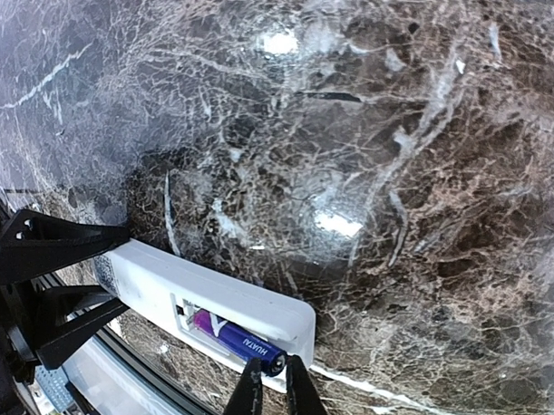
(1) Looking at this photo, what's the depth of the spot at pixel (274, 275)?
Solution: ~12.5 cm
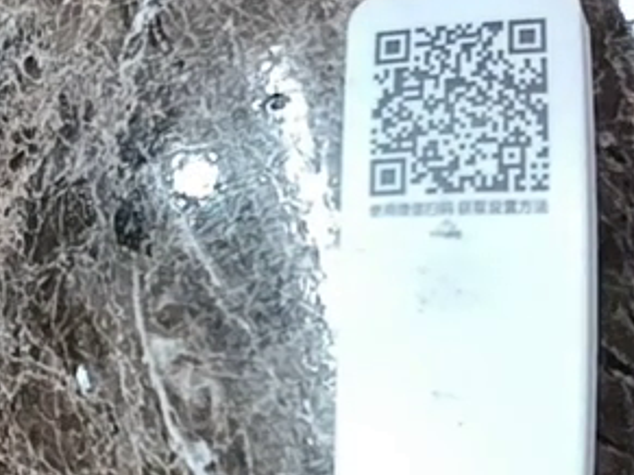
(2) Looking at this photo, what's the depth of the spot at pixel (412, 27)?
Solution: ~10.5 cm
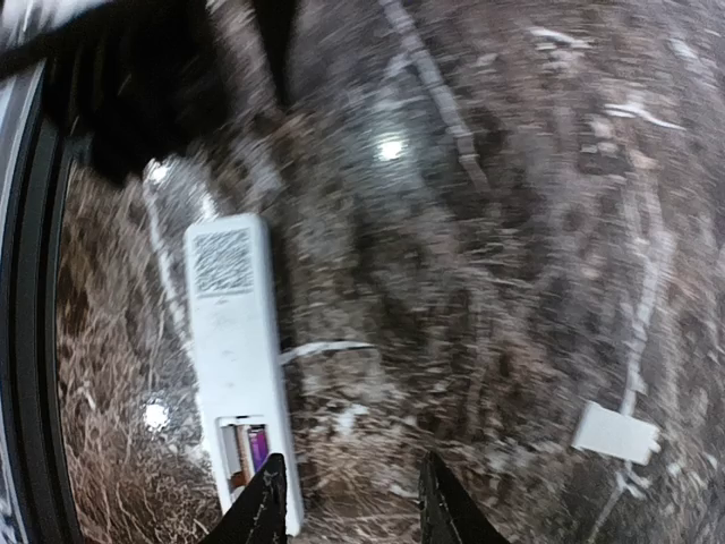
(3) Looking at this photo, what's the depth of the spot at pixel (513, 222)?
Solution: ~18.6 cm
